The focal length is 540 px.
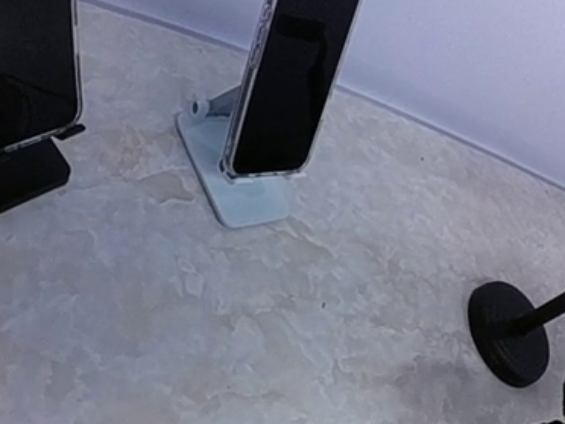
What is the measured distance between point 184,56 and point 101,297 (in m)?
0.258

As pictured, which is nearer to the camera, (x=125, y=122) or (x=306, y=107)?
(x=306, y=107)

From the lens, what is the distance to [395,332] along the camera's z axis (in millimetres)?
424

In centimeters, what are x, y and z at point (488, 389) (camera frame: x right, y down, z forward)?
(18.5, 15.9, 44.1)

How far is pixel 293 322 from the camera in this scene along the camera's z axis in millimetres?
378

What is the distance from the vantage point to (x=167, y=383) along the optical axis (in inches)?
12.04

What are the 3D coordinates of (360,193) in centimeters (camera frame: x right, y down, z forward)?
(7.3, -1.7, 49.9)

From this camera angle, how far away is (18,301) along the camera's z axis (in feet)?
0.937

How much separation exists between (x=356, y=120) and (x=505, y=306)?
0.248 metres

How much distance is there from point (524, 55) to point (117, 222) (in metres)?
0.516

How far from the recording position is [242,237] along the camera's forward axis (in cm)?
39.8

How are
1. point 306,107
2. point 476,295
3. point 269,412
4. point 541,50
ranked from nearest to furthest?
1. point 269,412
2. point 306,107
3. point 476,295
4. point 541,50

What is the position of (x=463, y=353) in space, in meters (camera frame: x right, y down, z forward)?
(0.163, 0.126, 0.452)

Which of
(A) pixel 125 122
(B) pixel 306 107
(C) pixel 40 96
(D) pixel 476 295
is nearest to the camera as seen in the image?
(C) pixel 40 96

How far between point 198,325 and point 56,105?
16.3 centimetres

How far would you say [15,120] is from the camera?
27.5cm

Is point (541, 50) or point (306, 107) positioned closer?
point (306, 107)

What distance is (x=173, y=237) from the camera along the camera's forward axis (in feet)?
1.208

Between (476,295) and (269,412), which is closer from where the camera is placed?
(269,412)

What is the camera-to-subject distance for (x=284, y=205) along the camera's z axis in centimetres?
42.9

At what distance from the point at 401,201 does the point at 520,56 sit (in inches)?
10.20

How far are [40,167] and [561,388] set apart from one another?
0.537 m

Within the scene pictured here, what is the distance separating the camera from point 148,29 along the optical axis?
1.567ft
